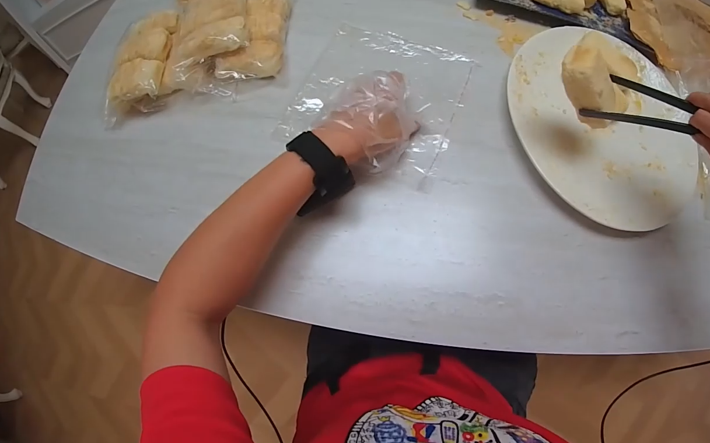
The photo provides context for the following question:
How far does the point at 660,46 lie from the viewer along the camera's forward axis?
1.277ft

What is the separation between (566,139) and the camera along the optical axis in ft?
1.196

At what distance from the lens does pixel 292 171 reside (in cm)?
28.9

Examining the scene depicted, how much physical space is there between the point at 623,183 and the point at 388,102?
300 millimetres

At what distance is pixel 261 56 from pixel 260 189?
227 mm

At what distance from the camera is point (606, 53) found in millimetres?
348

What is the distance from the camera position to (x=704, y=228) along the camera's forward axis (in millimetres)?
322

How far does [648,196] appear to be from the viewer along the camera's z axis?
1.100 feet

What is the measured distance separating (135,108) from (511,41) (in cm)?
55.6

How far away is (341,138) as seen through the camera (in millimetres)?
310

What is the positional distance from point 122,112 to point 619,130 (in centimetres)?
71.0

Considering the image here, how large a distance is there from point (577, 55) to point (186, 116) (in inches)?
18.35

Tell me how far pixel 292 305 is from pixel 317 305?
0.027 metres

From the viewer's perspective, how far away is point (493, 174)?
0.378m

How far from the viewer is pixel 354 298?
36.4 cm

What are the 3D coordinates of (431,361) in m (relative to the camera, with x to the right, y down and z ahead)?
(0.098, 0.191, 0.449)

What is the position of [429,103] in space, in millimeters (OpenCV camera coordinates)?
(87, -141, 404)

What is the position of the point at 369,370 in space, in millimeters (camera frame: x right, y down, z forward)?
(15, 204, 462)
